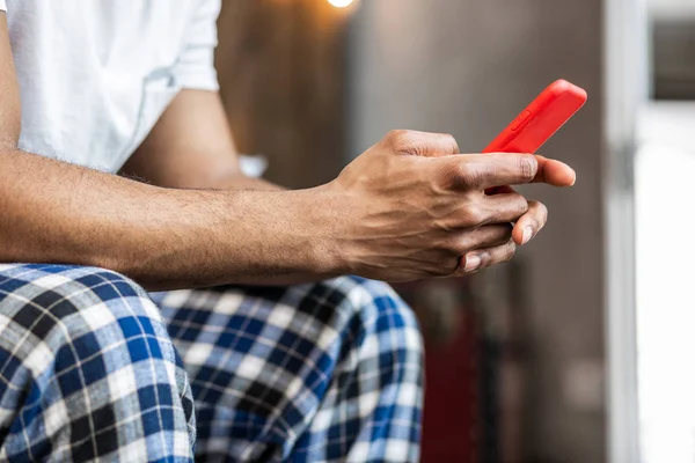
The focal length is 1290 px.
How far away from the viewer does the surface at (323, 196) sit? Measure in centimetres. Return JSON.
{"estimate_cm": 92.9}
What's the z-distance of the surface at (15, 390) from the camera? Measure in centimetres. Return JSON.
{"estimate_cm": 78.2}
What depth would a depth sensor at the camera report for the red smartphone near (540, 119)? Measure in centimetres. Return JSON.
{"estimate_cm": 89.9}
